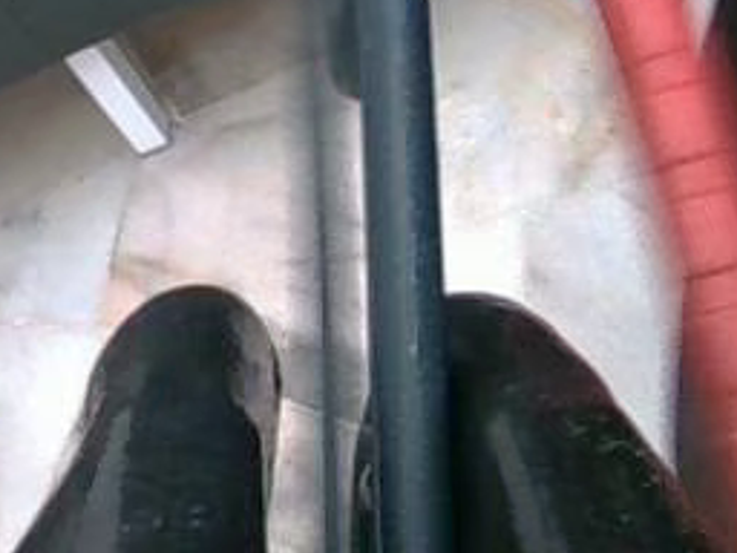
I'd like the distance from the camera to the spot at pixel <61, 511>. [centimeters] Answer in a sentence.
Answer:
The camera sees the spot at pixel <61, 511> at a depth of 6.6cm.
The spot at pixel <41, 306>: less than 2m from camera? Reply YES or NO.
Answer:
YES
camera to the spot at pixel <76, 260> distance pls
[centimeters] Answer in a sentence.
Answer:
The spot at pixel <76, 260> has a depth from the camera of 116.0cm.
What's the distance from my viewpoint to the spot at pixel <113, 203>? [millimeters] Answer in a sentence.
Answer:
The spot at pixel <113, 203> is at a depth of 1182mm.
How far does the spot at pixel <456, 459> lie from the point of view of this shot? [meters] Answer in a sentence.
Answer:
Along the camera's viewing axis, the spot at pixel <456, 459> is 0.077m out.
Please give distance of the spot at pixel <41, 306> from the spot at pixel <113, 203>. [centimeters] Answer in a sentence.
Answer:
The spot at pixel <113, 203> lies at a distance from the spot at pixel <41, 306> of about 13.1cm.
